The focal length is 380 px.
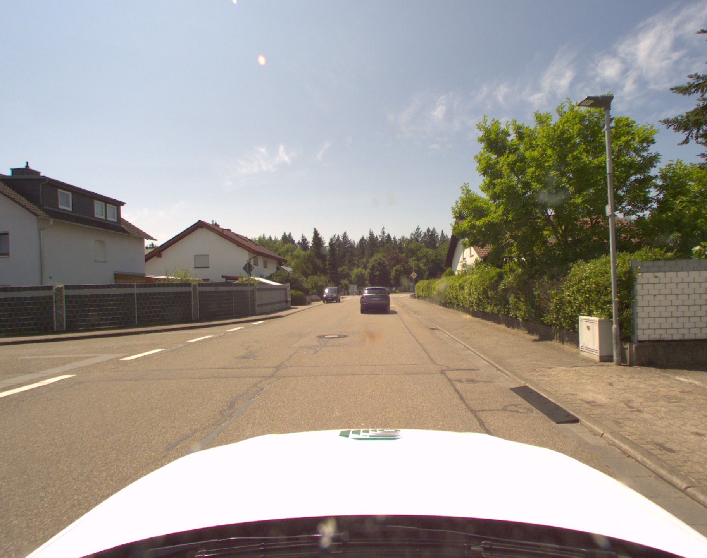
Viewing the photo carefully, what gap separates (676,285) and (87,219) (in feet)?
92.4

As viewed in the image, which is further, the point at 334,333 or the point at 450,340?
the point at 334,333

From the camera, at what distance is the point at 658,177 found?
32.8ft

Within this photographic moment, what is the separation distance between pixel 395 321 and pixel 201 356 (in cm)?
945

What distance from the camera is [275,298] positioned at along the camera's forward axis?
28.3 meters

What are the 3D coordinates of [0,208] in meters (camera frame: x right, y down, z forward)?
(-18.46, -3.61, 20.41)

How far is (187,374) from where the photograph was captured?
6753 millimetres

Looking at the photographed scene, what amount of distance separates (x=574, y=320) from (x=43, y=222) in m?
25.1

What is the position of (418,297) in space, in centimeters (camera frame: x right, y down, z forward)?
(738, 216, 4208)

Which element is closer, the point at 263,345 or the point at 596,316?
the point at 596,316

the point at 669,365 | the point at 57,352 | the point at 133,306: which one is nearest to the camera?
the point at 669,365

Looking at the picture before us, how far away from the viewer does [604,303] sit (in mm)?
6979

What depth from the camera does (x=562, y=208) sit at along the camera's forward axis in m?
9.87

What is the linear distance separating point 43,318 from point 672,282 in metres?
20.1

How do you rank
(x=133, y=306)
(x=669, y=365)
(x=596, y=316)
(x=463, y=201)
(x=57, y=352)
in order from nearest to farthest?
(x=669, y=365), (x=596, y=316), (x=57, y=352), (x=463, y=201), (x=133, y=306)

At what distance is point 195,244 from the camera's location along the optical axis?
3749cm

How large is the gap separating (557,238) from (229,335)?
11.6 m

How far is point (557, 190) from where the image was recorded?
402 inches

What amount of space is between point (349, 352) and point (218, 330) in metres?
7.82

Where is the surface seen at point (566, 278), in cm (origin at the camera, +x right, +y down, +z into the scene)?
(487, -1, 841)

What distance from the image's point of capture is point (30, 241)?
66.5 feet

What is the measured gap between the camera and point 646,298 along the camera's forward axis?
656 cm

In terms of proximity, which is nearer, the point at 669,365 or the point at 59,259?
the point at 669,365
